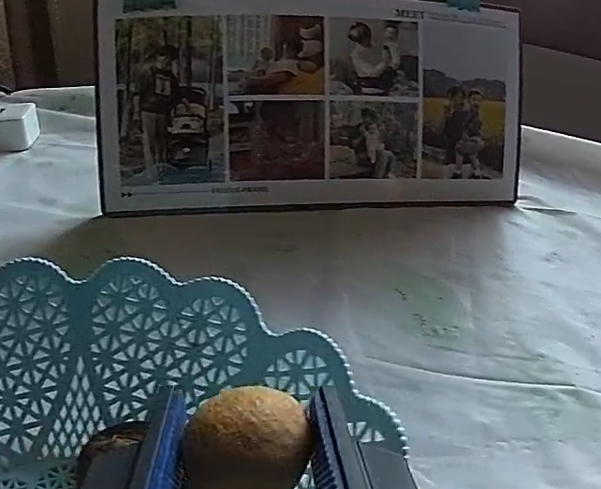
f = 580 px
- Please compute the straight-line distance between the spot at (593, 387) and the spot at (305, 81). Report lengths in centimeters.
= 24.7
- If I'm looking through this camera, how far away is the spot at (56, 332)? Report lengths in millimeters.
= 211
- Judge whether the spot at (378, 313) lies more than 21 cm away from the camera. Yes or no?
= Yes.
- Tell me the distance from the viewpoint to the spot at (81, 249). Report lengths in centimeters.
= 32.1
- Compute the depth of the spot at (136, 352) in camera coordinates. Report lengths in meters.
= 0.213
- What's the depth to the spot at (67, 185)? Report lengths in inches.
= 15.3
